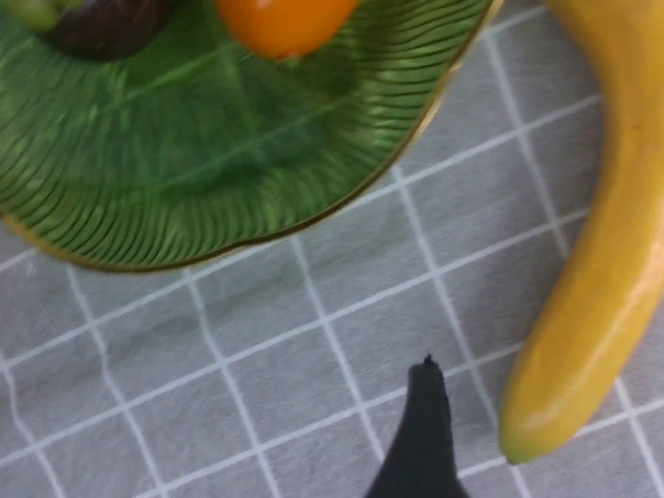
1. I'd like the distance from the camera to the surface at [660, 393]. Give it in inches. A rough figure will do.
Around 9 in.
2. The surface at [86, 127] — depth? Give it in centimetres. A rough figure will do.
It's 27 cm away.
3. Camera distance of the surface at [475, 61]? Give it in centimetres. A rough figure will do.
24 cm or so.
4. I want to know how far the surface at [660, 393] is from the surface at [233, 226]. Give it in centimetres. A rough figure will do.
The distance is about 17 cm.
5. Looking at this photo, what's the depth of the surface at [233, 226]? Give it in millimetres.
Roughly 237 mm.
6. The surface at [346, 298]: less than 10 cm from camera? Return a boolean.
false
